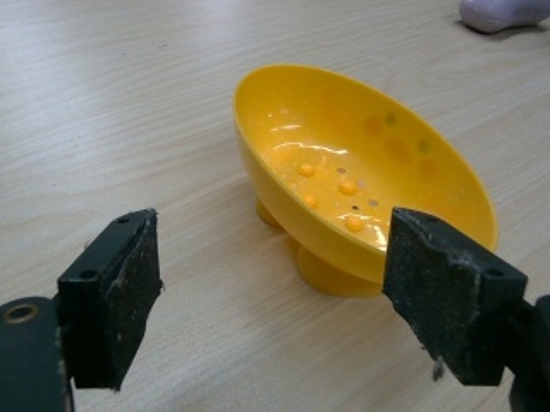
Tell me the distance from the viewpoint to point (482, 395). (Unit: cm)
14.6cm
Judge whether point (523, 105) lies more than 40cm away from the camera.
nope
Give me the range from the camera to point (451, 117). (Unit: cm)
29.1cm
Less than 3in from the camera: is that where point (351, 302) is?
nope
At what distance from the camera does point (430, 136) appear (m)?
0.175m
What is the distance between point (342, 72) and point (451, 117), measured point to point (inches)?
3.9in
